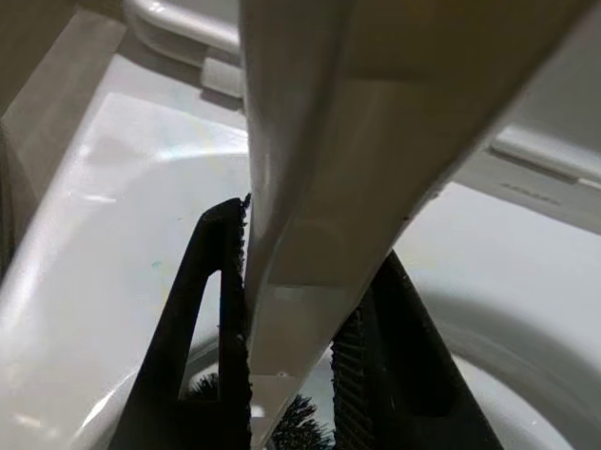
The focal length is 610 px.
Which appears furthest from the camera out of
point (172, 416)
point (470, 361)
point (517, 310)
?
point (470, 361)

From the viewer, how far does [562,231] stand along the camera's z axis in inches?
11.44

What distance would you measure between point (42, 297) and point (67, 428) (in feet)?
0.172

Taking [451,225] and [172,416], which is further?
[451,225]

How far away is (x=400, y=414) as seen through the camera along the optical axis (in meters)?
0.081

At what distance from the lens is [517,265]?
0.280 m

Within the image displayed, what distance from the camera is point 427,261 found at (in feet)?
0.896

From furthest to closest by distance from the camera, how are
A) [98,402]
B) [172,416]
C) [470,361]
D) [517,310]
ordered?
[470,361] → [517,310] → [98,402] → [172,416]

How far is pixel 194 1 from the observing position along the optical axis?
0.805 feet

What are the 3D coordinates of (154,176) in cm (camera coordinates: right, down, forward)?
(-6.4, -2.2, 26.3)

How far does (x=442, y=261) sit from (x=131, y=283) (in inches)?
5.25

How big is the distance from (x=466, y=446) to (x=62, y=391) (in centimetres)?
18.3

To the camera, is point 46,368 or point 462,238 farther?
point 462,238

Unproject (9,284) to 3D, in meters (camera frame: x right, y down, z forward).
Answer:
(-0.117, 0.023, 0.231)

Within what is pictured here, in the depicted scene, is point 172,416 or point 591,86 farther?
point 591,86

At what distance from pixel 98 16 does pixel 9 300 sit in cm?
65.1

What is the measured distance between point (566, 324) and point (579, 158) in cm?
7.0

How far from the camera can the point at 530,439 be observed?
0.302 metres

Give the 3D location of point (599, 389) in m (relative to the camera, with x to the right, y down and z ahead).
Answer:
(0.126, 0.071, 0.273)

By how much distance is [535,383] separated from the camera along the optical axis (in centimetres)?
29.4

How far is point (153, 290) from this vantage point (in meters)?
0.242

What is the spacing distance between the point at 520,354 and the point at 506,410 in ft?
0.114

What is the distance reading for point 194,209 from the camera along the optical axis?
261mm
